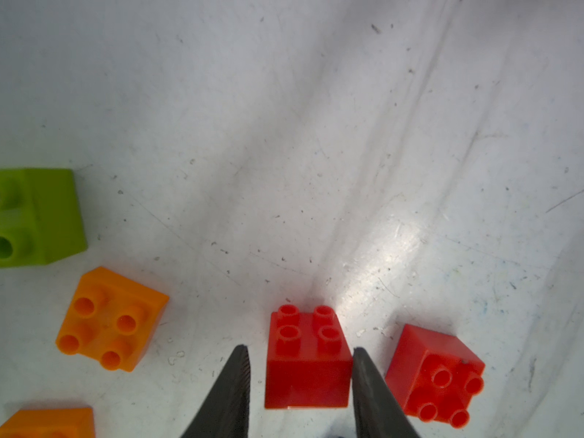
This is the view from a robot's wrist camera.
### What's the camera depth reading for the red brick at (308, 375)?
3.2 in

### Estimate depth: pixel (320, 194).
4.1 in

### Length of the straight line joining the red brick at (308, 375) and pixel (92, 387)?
4.0 in

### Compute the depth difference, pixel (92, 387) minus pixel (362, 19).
0.8 in

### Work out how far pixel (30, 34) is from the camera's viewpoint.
3.5 in

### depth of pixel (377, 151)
4.0 in

